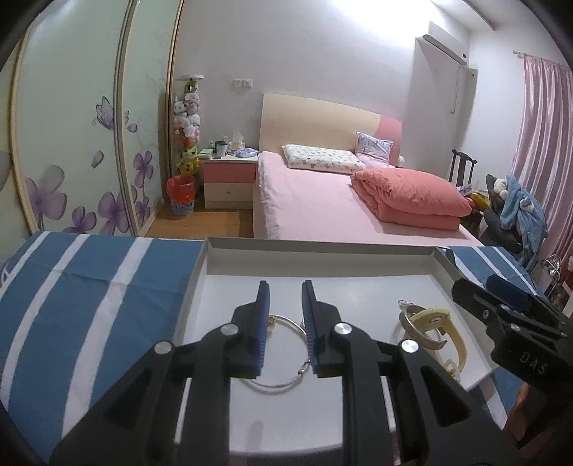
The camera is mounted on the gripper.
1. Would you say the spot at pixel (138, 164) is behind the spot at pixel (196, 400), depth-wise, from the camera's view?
Yes.
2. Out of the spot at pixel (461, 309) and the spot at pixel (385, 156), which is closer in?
The spot at pixel (461, 309).
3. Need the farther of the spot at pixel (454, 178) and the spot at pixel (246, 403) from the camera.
The spot at pixel (454, 178).
